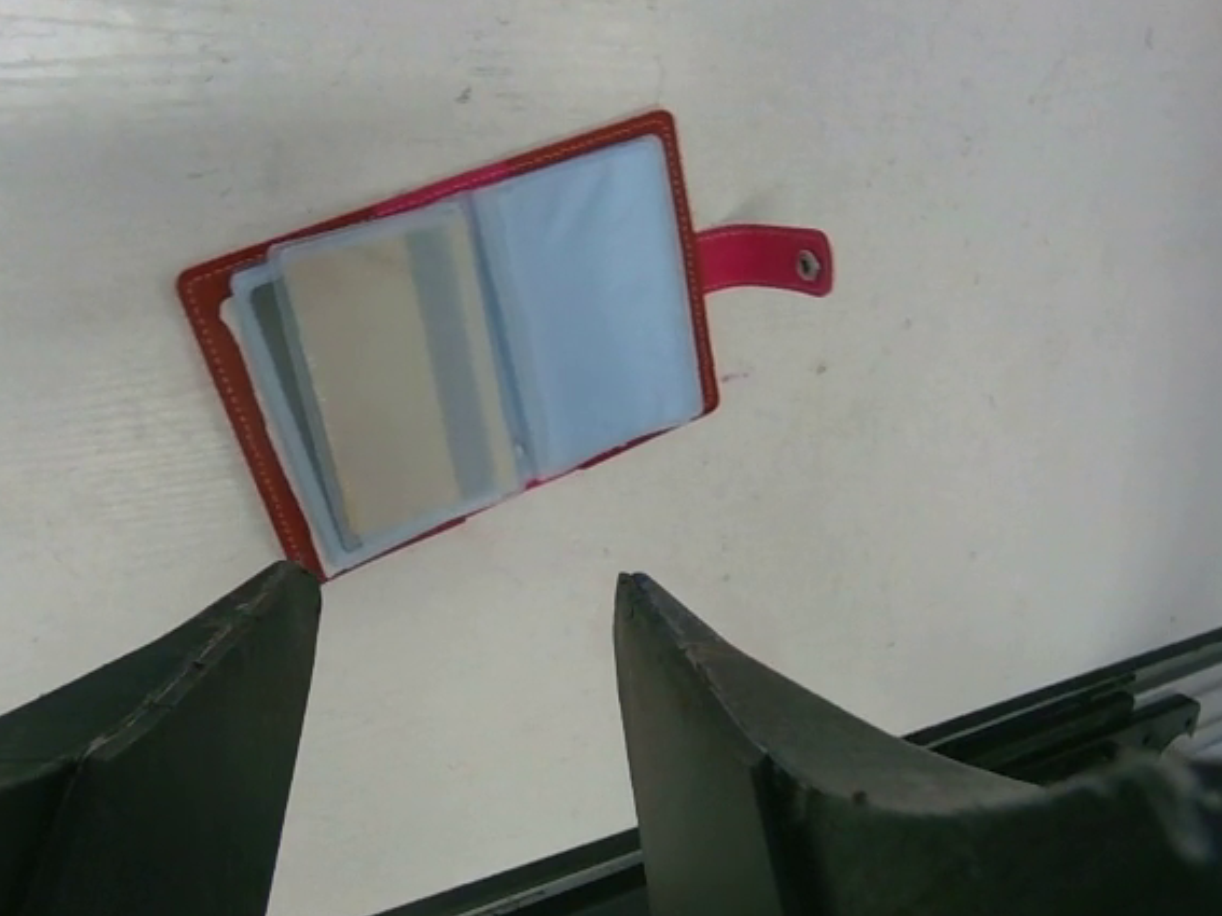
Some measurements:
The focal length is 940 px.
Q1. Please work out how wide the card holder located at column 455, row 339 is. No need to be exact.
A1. I'd put it at 10 cm.

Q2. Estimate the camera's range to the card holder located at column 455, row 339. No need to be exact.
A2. Maybe 28 cm.

